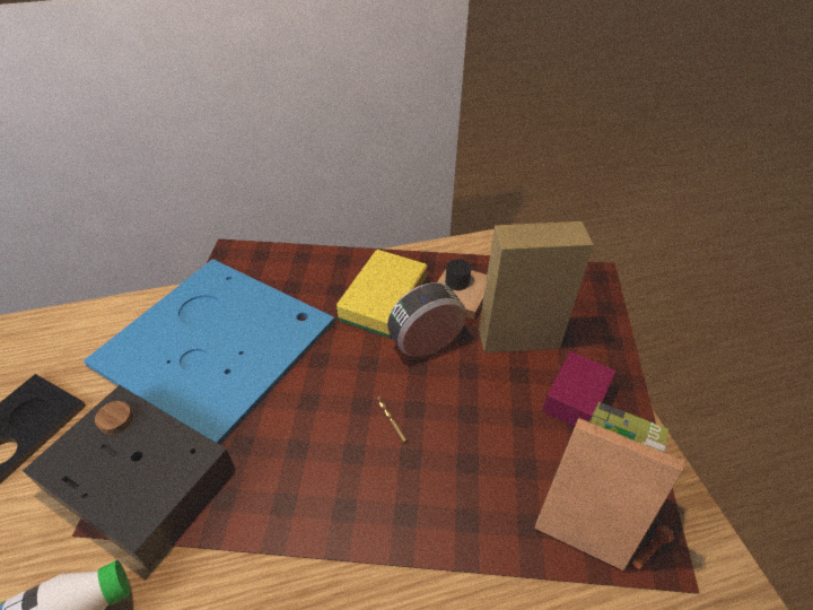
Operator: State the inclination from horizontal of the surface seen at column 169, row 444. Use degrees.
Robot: About 0°.
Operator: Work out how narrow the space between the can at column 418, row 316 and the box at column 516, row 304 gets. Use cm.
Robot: About 2.1 centimeters.
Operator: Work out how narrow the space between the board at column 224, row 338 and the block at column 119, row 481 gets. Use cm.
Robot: About 0.6 centimeters.
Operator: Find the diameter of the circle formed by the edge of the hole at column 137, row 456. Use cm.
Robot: About 1.0 centimeters.
